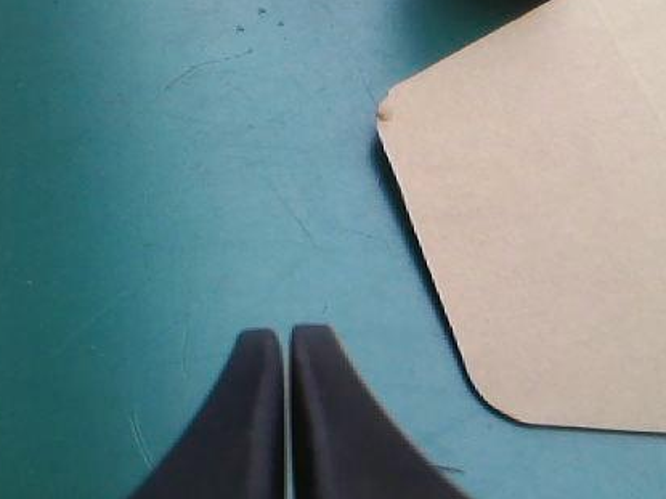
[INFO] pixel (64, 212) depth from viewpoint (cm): 27.0
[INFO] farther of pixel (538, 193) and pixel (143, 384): pixel (538, 193)
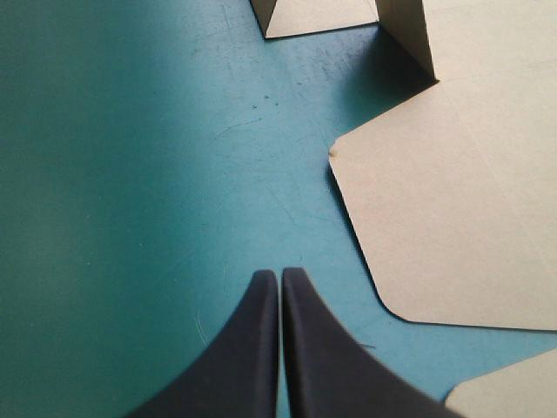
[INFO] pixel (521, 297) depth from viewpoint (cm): 24.7
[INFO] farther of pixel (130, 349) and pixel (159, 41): pixel (159, 41)
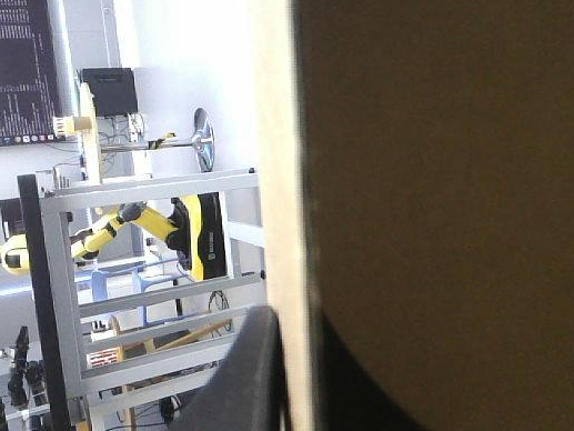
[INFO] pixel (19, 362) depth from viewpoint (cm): 187.6
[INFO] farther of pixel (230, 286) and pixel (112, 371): pixel (230, 286)
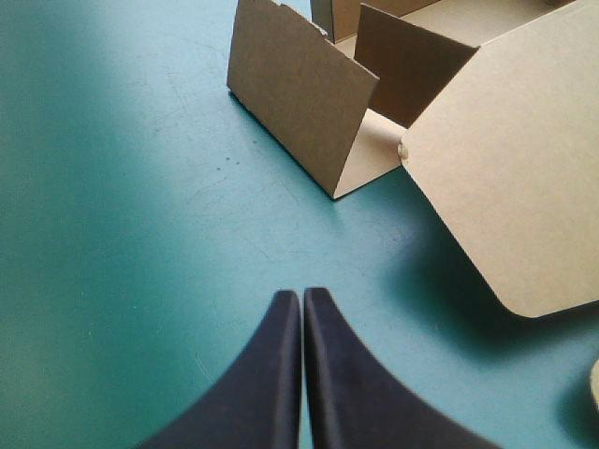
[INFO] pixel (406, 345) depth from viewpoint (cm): 28.3
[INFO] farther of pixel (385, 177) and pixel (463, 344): pixel (385, 177)
